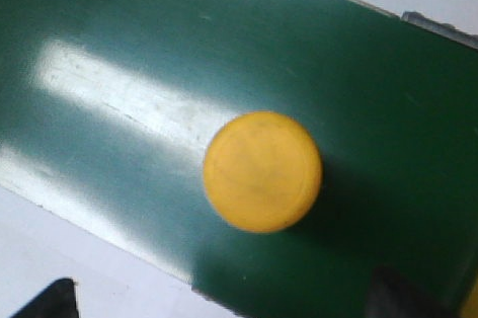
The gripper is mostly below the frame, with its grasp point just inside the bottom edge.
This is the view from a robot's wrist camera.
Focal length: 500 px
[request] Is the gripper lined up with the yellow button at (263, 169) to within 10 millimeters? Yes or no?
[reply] no
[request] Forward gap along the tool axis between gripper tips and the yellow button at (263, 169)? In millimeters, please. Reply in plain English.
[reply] The remaining forward travel before the fingers are even with the yellow button at (263, 169) is 41 millimeters.
